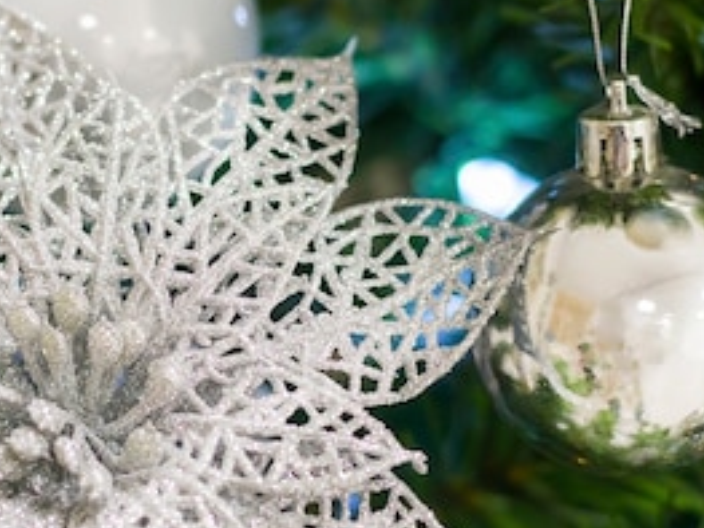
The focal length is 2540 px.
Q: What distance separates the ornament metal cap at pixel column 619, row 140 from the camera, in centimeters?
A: 45.0
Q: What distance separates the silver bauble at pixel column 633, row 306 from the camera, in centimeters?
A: 44.2
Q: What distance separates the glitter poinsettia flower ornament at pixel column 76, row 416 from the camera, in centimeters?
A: 43.9
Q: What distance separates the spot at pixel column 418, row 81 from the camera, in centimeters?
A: 58.1
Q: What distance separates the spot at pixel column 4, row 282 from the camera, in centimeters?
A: 44.6
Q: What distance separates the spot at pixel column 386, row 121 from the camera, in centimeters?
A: 59.4
